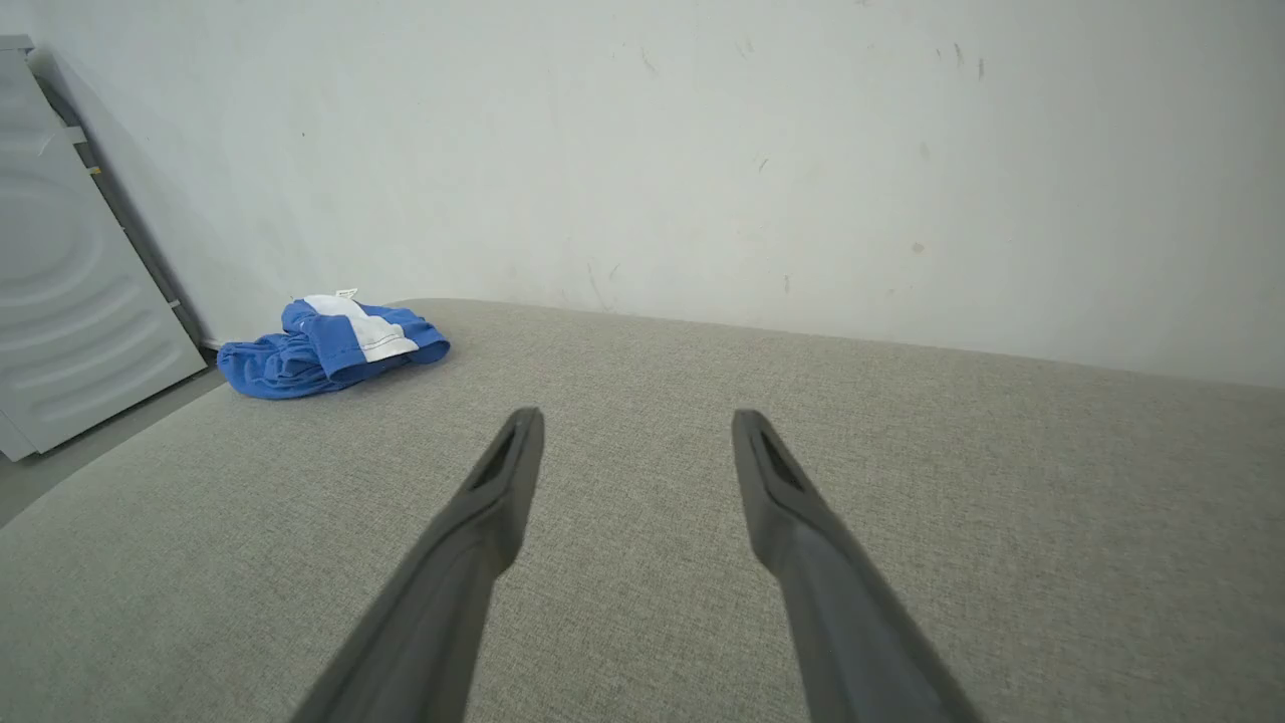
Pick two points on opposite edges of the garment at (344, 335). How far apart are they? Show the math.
Physical size ≈ 19.7 cm
Edge pixels: (222, 371), (417, 315)
Apparent size = √((417 - 222)² + (371 - 315)²) = 203 px
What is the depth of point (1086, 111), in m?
0.368
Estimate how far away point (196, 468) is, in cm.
36.2
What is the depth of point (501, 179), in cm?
67.0
